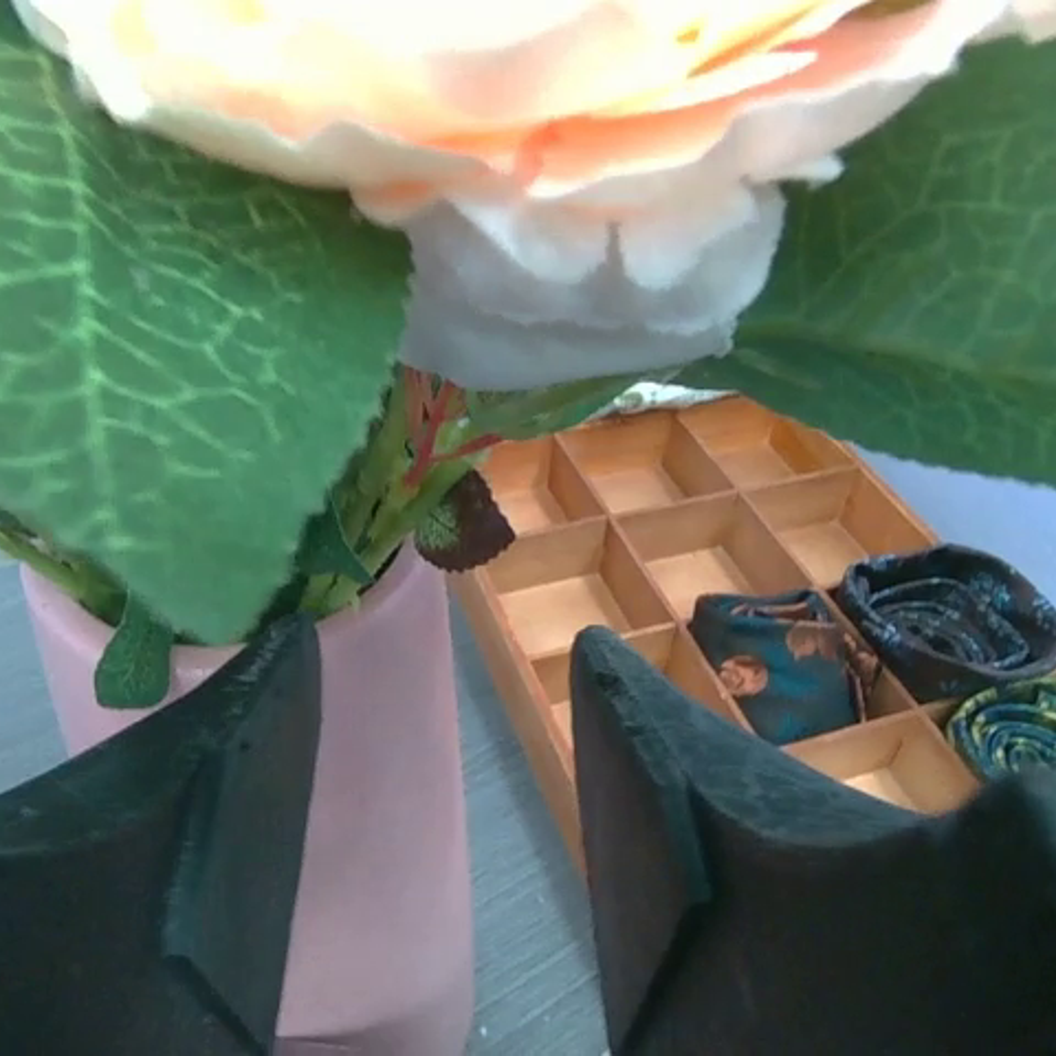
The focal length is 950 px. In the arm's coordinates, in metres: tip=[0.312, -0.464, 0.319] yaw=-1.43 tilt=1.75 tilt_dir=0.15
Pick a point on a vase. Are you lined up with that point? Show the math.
Vase: at (377, 977)
Where the gripper would land if lowered vertically: below the image
Error right in the image ~ -0.012 m
Error up in the image ~ 0.019 m
Image right, in the arm's axes = (cos(yaw), sin(yaw)) = (cos(-1.43), sin(-1.43)) = (0.140, -0.990)
Image up, in the arm's axes = (-sin(yaw), cos(yaw)) = (0.990, 0.140)
Move = error right * image right + error up * image up = -0.012 * (0.140, -0.990) + 0.019 * (0.990, 0.140) = (0.017, 0.015) m
Goal = tip + move = (0.312, -0.464) + (0.017, 0.015) = (0.329, -0.449) m
Length of the move = sqrt(0.017**2 + 0.015**2) = 0.023 m
Lined up (within 0.02 m)? 0.023 >= 0.02, so no
